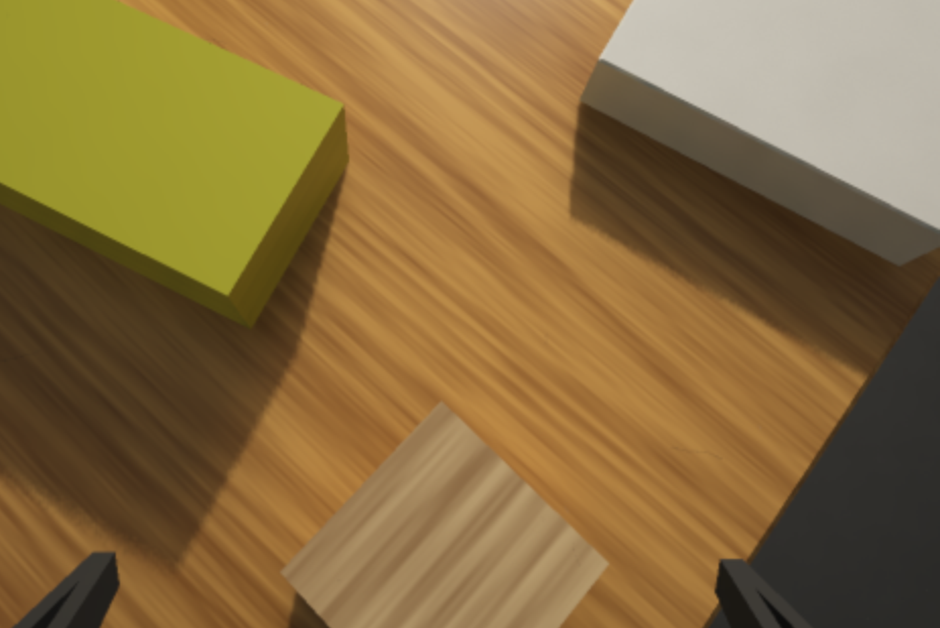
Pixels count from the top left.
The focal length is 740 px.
fingertip approach offset of the box near (786, 74):
4 in
lateral correction for the box near (786, 74):
Right
gripper-frame up/down to the box near (786, 74):
3 in up
fingertip approach offset of the block near (110, 122):
3 in
the block near (110, 122) left or right of hand:
Left
shift to point the jaws at the spot at (595, 90):
2 in to the right; 3 in up
